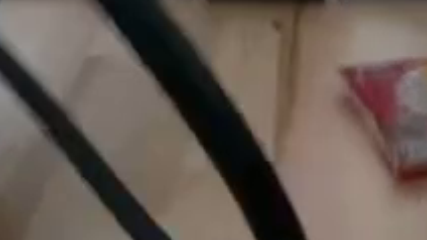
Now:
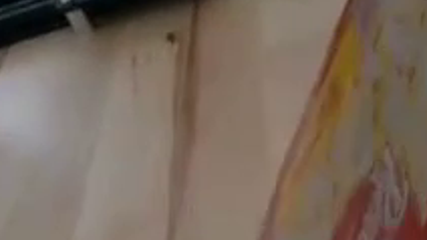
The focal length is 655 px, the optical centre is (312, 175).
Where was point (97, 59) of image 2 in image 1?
[210, 22]
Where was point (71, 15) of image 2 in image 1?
out of view
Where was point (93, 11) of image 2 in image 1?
out of view
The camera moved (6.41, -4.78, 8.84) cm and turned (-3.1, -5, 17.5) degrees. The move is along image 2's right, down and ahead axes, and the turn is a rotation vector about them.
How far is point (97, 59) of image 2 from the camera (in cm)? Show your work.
Match in image 1: (210, 22)
Lens distortion: small
Without the rotation = (210, 22) rotated by (3.1, 5, -17.5) degrees = (220, 16)
Parallax in x = 220 - 97 = 123 px
Pixels from centre = 220 - 312 = -92 px
Depth = (focal length · move right - pixels from centre · move ahead) / parallax = (655 · 6.41 - (-92) · 8.84) / 123 = (4198.55 - (-813.28)) / 123 = 5011.83 / 123 = 40.7 cm
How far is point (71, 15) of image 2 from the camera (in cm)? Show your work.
Match in image 1: out of view, so can't triangulate
Depth by eye ≈ 42.7 cm
